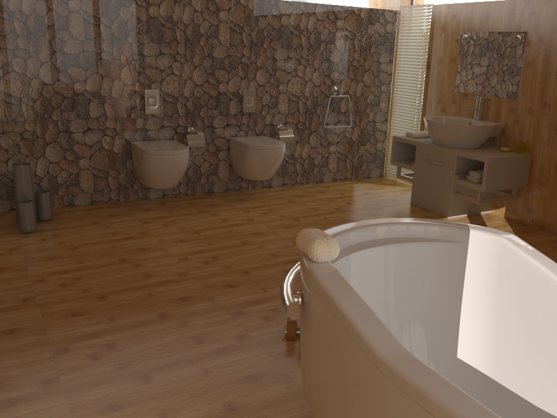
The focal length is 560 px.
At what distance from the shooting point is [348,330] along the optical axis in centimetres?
147

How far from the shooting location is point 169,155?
4347 mm

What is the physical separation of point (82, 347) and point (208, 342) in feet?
1.79

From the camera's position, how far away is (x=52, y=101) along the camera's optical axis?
171 inches

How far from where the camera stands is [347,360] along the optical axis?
150 centimetres

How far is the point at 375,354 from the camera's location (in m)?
1.38

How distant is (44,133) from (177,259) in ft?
5.46

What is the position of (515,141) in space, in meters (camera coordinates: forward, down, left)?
(4.45, -0.54, -1.90)

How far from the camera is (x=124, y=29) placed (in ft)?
14.6

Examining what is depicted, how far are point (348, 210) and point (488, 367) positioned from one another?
111 inches

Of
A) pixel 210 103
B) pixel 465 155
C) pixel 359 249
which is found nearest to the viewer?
pixel 359 249

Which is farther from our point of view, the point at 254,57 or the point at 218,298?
the point at 254,57

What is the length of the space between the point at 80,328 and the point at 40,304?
37cm

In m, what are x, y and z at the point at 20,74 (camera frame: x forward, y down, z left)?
(4.19, -0.98, 1.89)

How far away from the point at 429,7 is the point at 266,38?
161 centimetres

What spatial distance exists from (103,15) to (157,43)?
449mm

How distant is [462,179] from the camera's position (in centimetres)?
452

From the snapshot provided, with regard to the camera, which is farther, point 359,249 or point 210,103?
point 210,103

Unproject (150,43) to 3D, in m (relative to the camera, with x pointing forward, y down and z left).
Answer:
(4.56, -1.33, 1.03)

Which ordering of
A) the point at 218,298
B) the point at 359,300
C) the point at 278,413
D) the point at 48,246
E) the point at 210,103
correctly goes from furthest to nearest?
the point at 210,103 → the point at 48,246 → the point at 218,298 → the point at 278,413 → the point at 359,300

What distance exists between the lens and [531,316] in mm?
1886

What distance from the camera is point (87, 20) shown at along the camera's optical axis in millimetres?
4301
